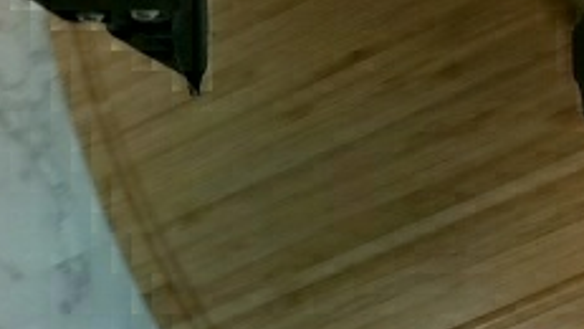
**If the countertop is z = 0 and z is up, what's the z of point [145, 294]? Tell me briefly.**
Point [145, 294] is 16 mm above the countertop.

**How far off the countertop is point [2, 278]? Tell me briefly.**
Point [2, 278] is 0 mm above the countertop.

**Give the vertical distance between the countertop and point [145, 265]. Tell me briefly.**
Relative to the countertop, the height of point [145, 265] is 15 mm.

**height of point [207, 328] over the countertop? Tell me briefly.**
Measured up from the countertop, point [207, 328] is at 15 mm.

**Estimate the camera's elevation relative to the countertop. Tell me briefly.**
The lens's height over the countertop is 393 mm.

